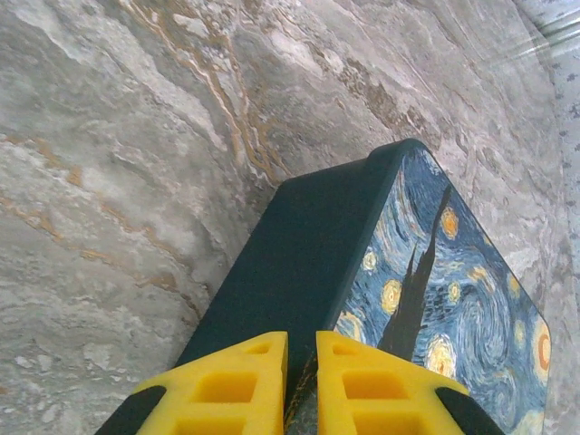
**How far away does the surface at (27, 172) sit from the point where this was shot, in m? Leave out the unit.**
0.118

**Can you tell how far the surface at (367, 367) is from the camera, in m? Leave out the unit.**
0.070

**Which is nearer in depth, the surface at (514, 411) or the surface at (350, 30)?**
surface at (514, 411)

